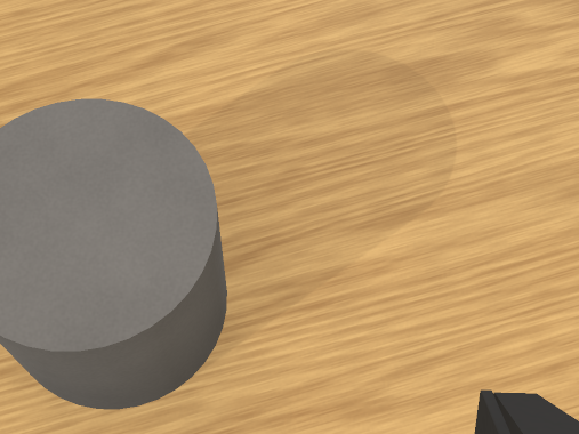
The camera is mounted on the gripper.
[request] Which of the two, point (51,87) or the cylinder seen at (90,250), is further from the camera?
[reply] Point (51,87).
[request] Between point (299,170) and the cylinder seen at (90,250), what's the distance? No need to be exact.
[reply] ~8 cm.
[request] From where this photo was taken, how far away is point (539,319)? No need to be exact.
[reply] ~22 cm.
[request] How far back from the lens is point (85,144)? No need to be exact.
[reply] ~18 cm.
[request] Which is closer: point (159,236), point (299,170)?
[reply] Point (159,236).
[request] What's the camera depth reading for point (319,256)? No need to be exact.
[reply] ~22 cm.
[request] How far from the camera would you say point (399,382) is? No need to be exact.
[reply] ~21 cm.
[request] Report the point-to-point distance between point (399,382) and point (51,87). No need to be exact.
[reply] ~13 cm.
